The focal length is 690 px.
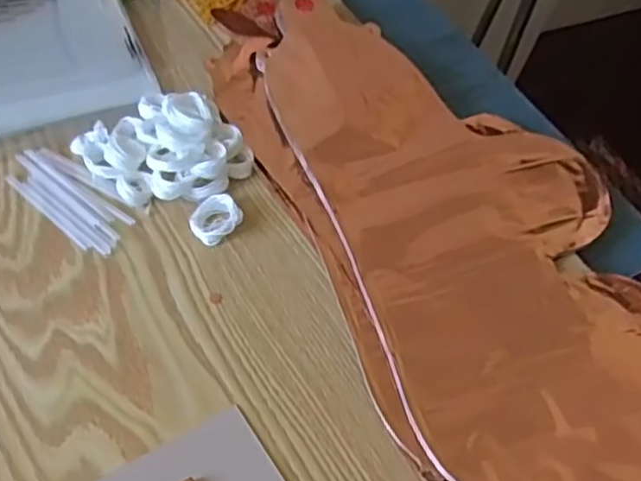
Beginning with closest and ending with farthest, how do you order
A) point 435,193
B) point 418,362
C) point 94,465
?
point 94,465
point 418,362
point 435,193

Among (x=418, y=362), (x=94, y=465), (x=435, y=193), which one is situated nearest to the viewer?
(x=94, y=465)

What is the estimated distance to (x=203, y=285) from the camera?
16.30 inches

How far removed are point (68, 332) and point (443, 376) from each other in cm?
21.5

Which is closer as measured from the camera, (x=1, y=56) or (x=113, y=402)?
(x=113, y=402)

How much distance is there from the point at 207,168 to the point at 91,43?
0.159m

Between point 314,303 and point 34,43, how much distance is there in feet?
0.977

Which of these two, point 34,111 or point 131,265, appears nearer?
point 131,265

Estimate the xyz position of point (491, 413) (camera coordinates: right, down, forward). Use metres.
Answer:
(0.092, 0.095, 0.384)

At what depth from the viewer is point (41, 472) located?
1.090ft

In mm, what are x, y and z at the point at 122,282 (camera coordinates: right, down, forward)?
(-121, 26, 407)

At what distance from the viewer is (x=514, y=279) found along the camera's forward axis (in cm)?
44.3

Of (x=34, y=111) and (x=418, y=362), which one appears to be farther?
(x=34, y=111)

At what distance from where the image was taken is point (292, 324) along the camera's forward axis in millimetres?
407

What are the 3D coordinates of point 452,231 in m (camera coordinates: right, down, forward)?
(0.082, -0.005, 0.454)

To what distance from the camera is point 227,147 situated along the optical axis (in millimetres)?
460

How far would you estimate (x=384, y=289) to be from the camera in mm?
426

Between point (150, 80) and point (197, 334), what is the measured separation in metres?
0.211

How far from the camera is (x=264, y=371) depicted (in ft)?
1.266

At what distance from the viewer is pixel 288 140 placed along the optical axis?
0.489 meters

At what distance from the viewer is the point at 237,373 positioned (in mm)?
383

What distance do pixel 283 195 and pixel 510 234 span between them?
0.149 metres

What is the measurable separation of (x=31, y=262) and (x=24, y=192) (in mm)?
54
